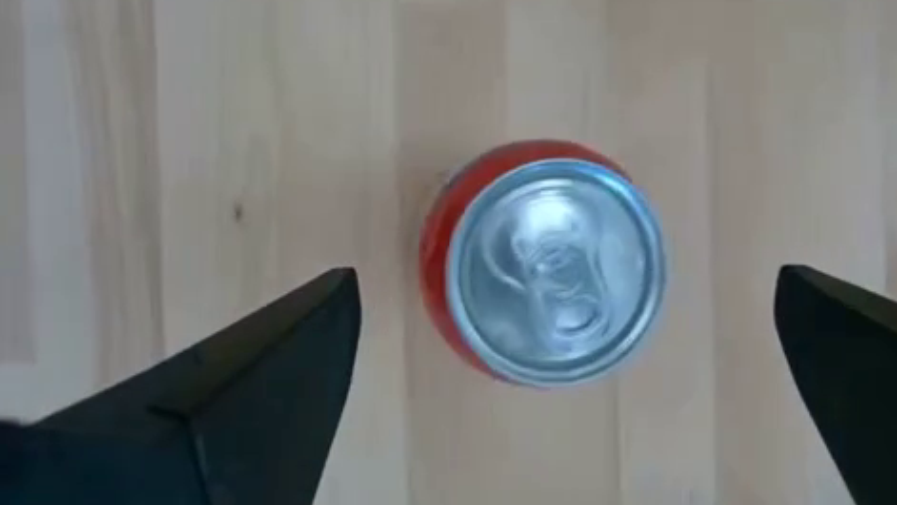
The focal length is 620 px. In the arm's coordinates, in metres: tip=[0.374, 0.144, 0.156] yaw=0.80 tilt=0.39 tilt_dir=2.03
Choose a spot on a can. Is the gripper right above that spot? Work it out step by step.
Can: at (541, 258)
Spot straight below the gripper: (532, 270)
Gap right in the picture ≈ 0.002 m
Gap up in the picture ≈ 0.002 m
Picture right, in the arm's axes = (cos(yaw), sin(yaw)) = (cos(0.80), sin(0.80)) = (0.697, 0.717)
Picture up, in the arm's axes = (-sin(yaw), cos(yaw)) = (-0.717, 0.697)
Move = gap right × picture right + gap up × picture up = 0.002 × (0.697, 0.717) + 0.002 × (-0.717, 0.697) = (0.000, 0.003) m
Target = tip + move = (0.374, 0.144) + (0.000, 0.003) = (0.374, 0.147) m
Distance to move = √(0.000² + 0.003²) = 0.003 m
Lined up (within 0.02 m)? 0.003 < 0.02, so yes
